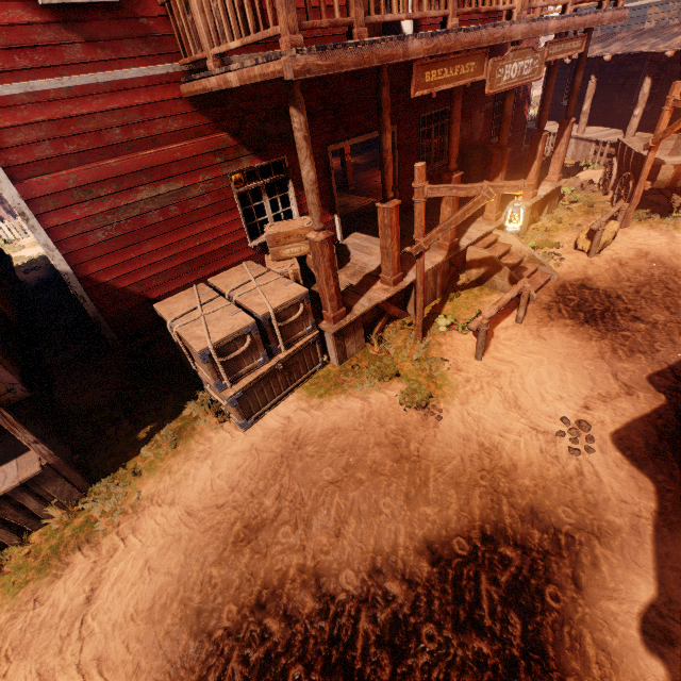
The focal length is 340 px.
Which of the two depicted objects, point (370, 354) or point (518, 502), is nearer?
point (518, 502)

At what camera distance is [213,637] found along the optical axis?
375cm

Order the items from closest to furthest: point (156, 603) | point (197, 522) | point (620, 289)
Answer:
point (156, 603) → point (197, 522) → point (620, 289)

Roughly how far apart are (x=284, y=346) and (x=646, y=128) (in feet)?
58.6

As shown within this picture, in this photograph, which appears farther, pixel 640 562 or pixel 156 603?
pixel 156 603

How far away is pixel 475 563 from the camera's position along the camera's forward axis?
156 inches

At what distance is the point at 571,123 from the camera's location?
973 cm

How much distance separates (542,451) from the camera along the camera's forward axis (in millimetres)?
4910

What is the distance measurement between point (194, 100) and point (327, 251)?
3555 millimetres

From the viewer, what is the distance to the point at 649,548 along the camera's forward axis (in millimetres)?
3840

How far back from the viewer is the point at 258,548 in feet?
14.4

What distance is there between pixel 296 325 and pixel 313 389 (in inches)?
51.2

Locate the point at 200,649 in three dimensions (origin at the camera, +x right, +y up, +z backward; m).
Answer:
(-1.51, -3.35, -3.69)

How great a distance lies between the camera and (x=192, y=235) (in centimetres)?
671

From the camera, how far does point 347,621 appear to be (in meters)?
3.70

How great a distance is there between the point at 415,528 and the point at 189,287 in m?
6.05

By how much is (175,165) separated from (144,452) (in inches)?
199

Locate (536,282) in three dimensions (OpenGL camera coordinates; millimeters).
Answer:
(4603, 1360, -7984)

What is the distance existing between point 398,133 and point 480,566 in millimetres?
9769

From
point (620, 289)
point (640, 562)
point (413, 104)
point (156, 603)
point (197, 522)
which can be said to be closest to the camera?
point (640, 562)

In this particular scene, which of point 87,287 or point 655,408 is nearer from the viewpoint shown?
point 655,408

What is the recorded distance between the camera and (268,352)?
6078 millimetres

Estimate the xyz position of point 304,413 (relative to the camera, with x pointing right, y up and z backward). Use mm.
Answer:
(-630, -1288, -6016)
